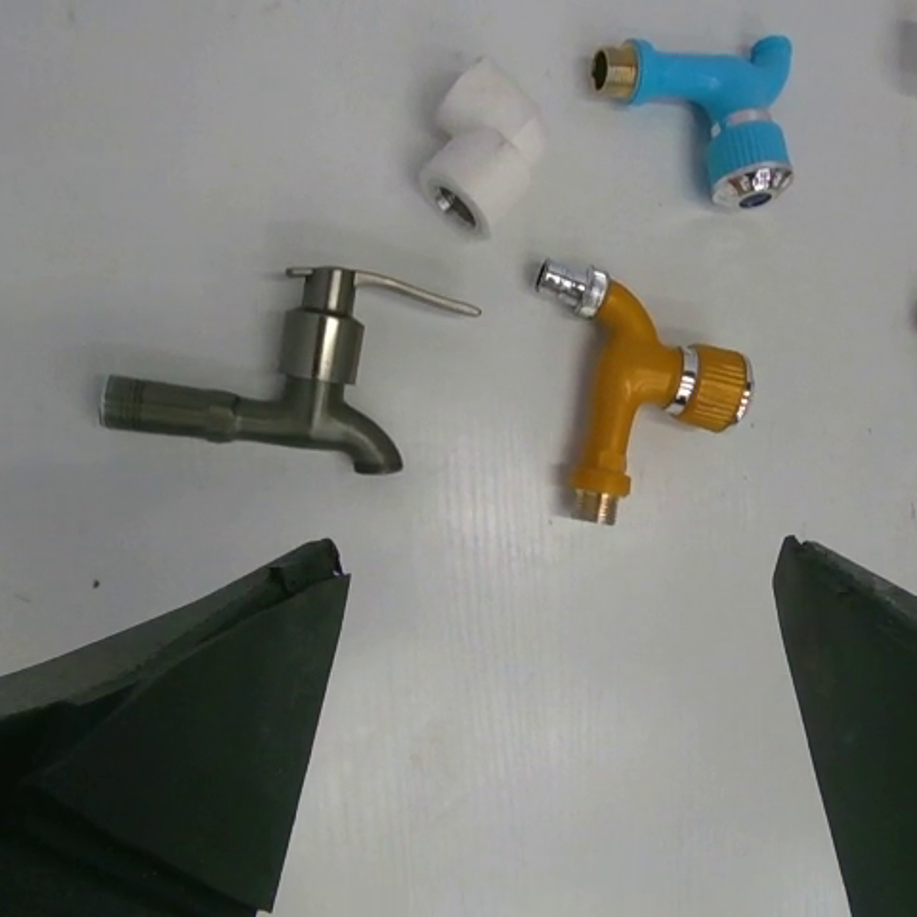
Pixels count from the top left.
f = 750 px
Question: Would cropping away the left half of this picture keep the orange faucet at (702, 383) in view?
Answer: yes

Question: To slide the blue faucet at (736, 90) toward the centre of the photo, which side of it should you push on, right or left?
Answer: right

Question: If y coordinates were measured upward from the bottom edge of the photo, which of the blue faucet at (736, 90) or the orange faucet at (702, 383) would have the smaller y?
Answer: the orange faucet

